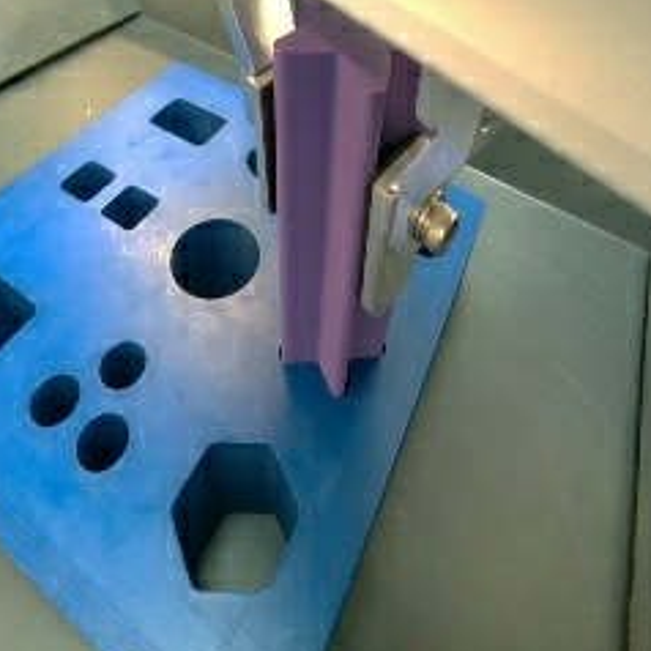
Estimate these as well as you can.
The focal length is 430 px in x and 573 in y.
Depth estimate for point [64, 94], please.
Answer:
36.3 centimetres.
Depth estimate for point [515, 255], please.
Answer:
29.7 centimetres.
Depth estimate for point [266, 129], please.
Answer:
12.4 centimetres.
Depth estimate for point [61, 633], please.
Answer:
16.6 centimetres.
